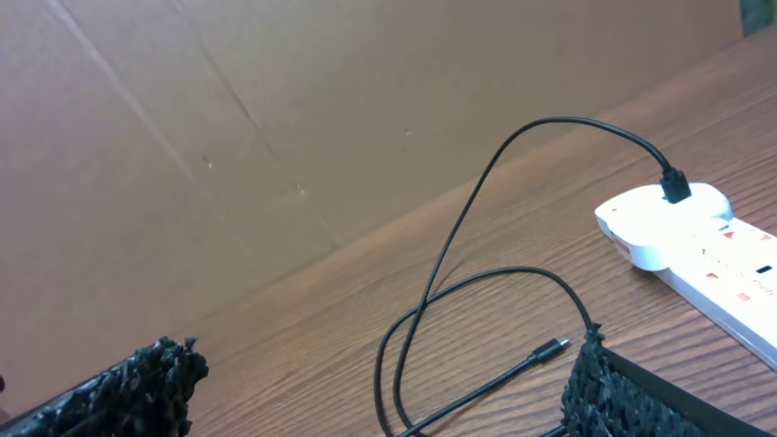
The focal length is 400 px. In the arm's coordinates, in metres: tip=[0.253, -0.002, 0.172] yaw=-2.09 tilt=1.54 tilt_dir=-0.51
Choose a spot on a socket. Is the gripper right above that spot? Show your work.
Socket: at (718, 257)
Where the gripper would land: below the image
Gap right in the image: about 0.160 m
Gap up in the image: about 0.151 m
Image right, in the arm's axes = (cos(yaw), sin(yaw)) = (cos(-2.09), sin(-2.09)) = (-0.496, -0.868)
Image up, in the arm's axes = (-sin(yaw), cos(yaw)) = (0.868, -0.496)
Move = gap right * image right + gap up * image up = 0.160 * (-0.496, -0.868) + 0.151 * (0.868, -0.496) = (0.052, -0.214) m
Goal = tip + move = (0.253, -0.002) + (0.052, -0.214) = (0.305, -0.216) m
Length of the move = sqrt(0.052^2 + (-0.214)^2) = 0.220 m
Lined up (within 0.02 m)? 0.220 >= 0.02, so no
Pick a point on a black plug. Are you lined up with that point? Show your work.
Black plug: at (674, 188)
Where the gripper would land: below the image
Gap right in the image: about 0.159 m
Gap up in the image: about 0.181 m
Image right, in the arm's axes = (cos(yaw), sin(yaw)) = (cos(-2.09), sin(-2.09)) = (-0.496, -0.868)
Image up, in the arm's axes = (-sin(yaw), cos(yaw)) = (0.868, -0.496)
Move = gap right * image right + gap up * image up = 0.159 * (-0.496, -0.868) + 0.181 * (0.868, -0.496) = (0.078, -0.228) m
Goal = tip + move = (0.253, -0.002) + (0.078, -0.228) = (0.331, -0.230) m
Length of the move = sqrt(0.078^2 + (-0.228)^2) = 0.241 m
Lined up (within 0.02 m)? 0.241 >= 0.02, so no
